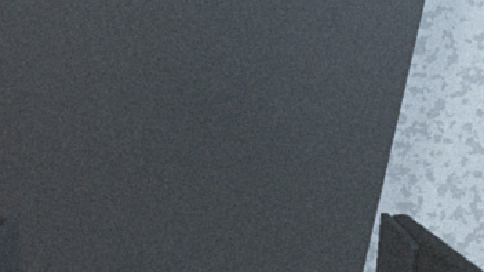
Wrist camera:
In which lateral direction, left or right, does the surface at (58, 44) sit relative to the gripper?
Left

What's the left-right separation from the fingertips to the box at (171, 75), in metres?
Left: 0.009 m

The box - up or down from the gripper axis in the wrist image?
Up

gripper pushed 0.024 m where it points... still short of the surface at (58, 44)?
Yes

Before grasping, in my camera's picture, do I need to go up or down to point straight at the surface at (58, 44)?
Up

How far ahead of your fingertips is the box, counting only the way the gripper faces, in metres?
0.055 m

